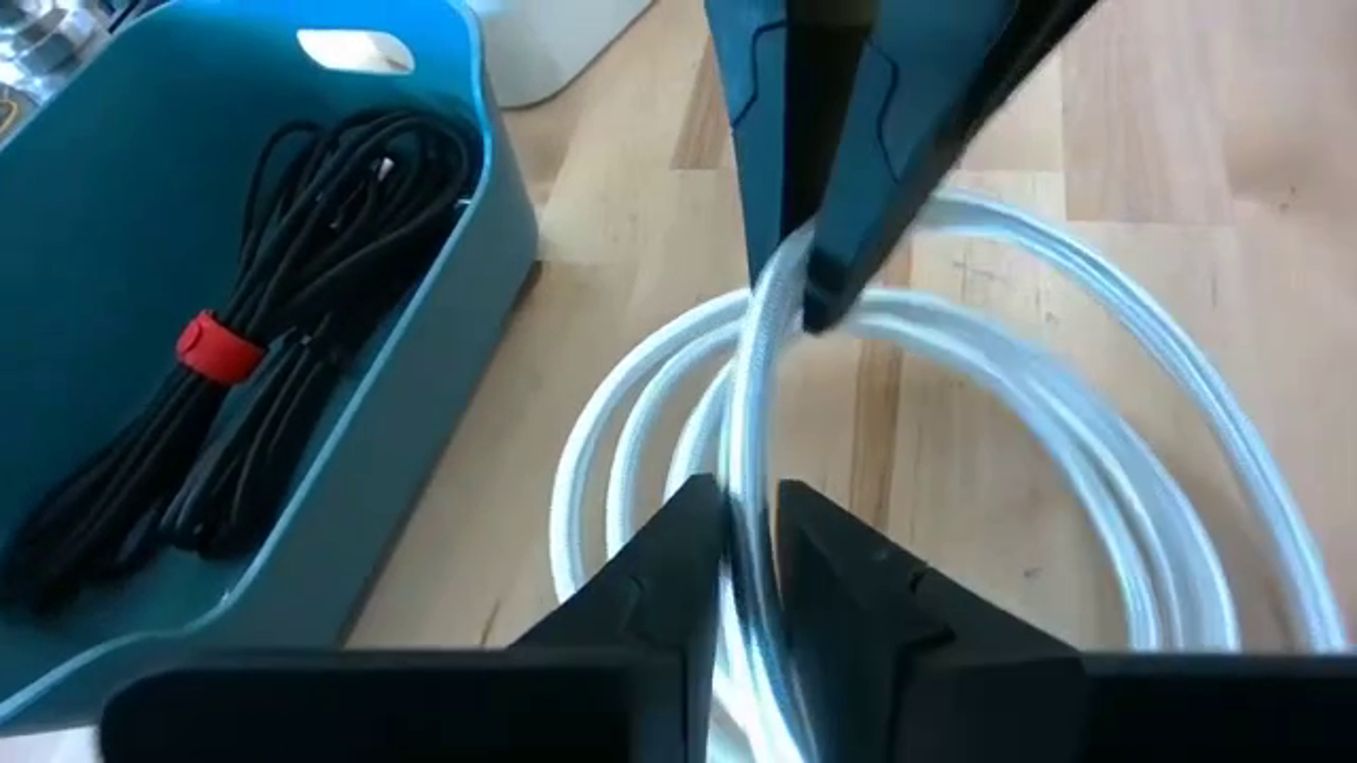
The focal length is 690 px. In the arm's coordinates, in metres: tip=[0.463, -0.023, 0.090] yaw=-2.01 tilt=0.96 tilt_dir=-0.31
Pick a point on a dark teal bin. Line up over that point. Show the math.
Dark teal bin: pixel (124, 166)
Where the gripper would land: (747, 507)
Error right in the image: about -0.199 m
Error up in the image: about 0.139 m
Image right, in the arm's axes = (cos(yaw), sin(yaw)) = (cos(-2.01), sin(-2.01)) = (-0.425, -0.905)
Image up, in the arm's axes = (-sin(yaw), cos(yaw)) = (0.905, -0.425)
Move = error right * image right + error up * image up = -0.199 * (-0.425, -0.905) + 0.139 * (0.905, -0.425) = (0.210, 0.121) m
Goal = tip + move = (0.463, -0.023) + (0.210, 0.121) = (0.673, 0.098) m
Distance to move = sqrt(0.210^2 + 0.121^2) = 0.242 m
Lined up before moving (within 0.02 m)? 0.242 >= 0.02, so no
